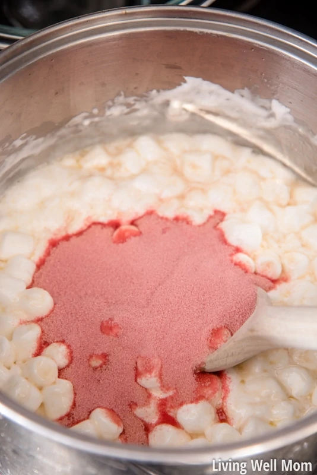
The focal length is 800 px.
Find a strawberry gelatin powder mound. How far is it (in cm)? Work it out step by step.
Location: (140, 310)
Edges: (62, 420), (222, 237)
Span in the image = √((222 - 62)² + (420 - 237)²) = 243 px
Actual span ≈ 10.7 cm
Distance from the camera = focal length × actual span / span in the image = 800 × 10.7 / 243 = 35.2 cm
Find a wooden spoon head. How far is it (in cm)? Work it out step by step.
Location: (241, 341)
Edges: (211, 371), (269, 300)
Span in the image = √((269 - 211)² + (371 - 300)²) = 92 px
Actual span ≈ 3.8 cm
Distance from the camera = focal length × actual span / span in the image = 800 × 3.8 / 92 = 33.0 cm
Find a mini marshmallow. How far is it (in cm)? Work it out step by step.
Location: (57, 399)
Edges: (51, 420), (64, 379)
Span in the image = √((64 - 51)² + (420 - 379)²) = 43 px
Actual span ≈ 1.7 cm
Distance from the camera = focal length × actual span / span in the image = 800 × 1.7 / 43 = 31.6 cm
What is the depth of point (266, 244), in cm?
38.0
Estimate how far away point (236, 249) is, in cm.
37.5
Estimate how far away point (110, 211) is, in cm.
38.8
